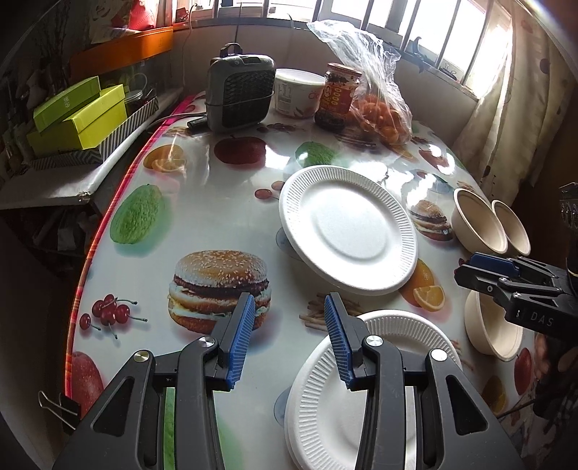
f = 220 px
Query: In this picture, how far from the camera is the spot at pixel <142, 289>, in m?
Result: Approximately 0.175 meters.
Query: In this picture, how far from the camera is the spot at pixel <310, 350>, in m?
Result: Approximately 0.172 meters.
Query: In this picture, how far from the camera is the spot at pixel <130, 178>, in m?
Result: Approximately 0.249 meters.
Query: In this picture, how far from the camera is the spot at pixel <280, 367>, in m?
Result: Approximately 0.161 meters.
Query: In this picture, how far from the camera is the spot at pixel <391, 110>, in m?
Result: Approximately 0.376 meters.
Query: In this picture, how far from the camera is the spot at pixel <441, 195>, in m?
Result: Approximately 0.340 meters.
